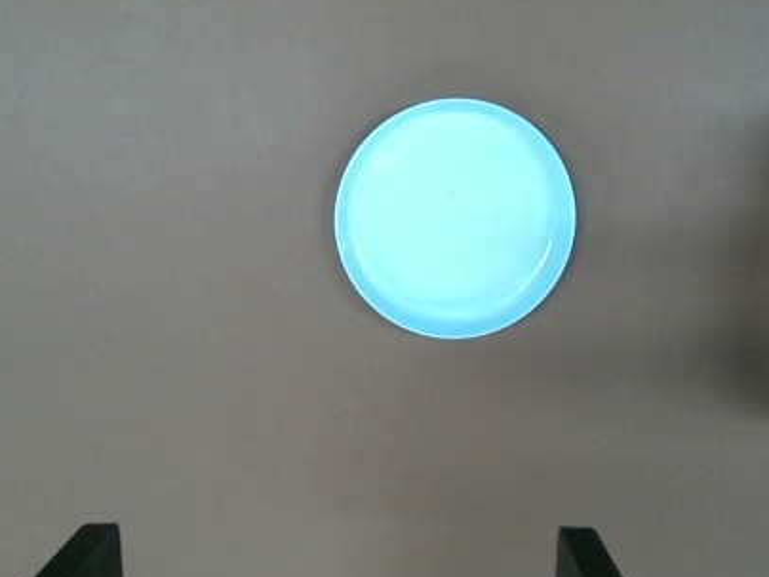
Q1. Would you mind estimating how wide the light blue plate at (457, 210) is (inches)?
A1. 7.4 in

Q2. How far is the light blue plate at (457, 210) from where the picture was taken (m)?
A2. 0.585 m

